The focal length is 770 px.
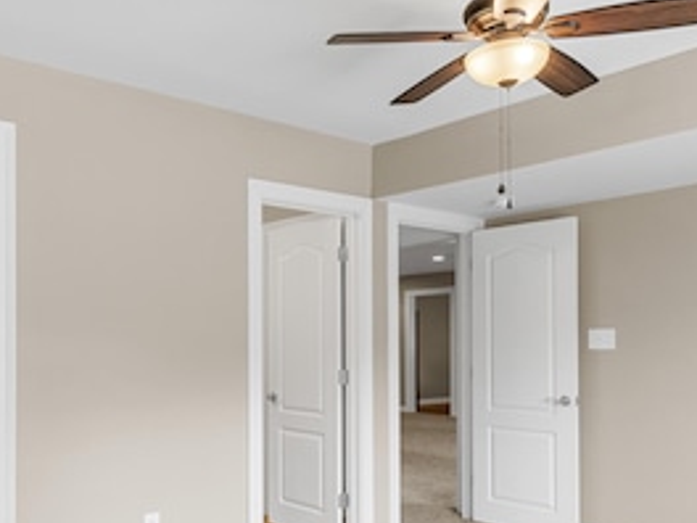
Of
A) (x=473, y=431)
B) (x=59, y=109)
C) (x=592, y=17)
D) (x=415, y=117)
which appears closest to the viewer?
(x=592, y=17)

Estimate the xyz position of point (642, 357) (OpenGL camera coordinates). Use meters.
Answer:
(1.73, -0.58, -4.51)

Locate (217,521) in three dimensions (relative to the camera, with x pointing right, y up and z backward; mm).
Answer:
(-668, -1335, -3773)

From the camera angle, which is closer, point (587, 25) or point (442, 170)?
point (587, 25)

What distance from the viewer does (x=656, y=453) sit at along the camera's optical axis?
4390mm

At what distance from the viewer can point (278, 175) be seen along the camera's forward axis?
166 inches

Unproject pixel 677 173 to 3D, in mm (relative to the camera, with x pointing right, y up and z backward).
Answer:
(1694, 438, -4071)

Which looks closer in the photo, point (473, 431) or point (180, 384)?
point (180, 384)

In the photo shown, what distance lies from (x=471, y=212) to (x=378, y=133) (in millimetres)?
1001

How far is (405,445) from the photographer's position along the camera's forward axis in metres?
8.69

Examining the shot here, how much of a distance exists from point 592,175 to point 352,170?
53.6 inches

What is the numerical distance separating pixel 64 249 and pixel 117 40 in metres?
0.91

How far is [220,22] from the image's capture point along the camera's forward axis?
2.98 m

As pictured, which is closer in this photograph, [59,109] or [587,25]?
[587,25]

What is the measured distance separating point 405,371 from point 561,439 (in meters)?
8.01

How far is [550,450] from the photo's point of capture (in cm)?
473

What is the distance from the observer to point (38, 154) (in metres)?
3.32

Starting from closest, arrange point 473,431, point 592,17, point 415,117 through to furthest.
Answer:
point 592,17, point 415,117, point 473,431

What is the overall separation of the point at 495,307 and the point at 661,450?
1.35 meters

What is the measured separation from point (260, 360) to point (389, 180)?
1369 mm

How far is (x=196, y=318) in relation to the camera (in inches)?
149

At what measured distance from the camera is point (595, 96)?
3.58 meters

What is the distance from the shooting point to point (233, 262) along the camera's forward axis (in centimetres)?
395
